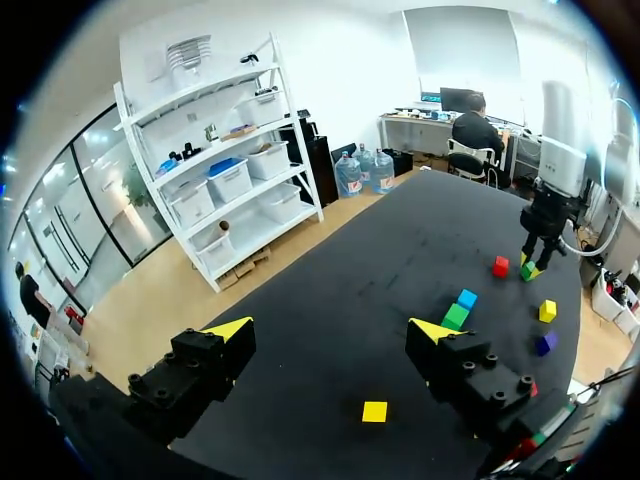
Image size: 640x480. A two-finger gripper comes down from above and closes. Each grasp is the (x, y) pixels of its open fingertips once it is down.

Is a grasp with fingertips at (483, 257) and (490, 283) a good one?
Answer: No

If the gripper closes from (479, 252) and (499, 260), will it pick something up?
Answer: No

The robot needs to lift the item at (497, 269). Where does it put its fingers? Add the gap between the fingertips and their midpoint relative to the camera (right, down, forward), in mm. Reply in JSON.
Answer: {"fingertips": [[488, 265], [508, 274]], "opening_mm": 55, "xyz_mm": [364, 55, 344]}

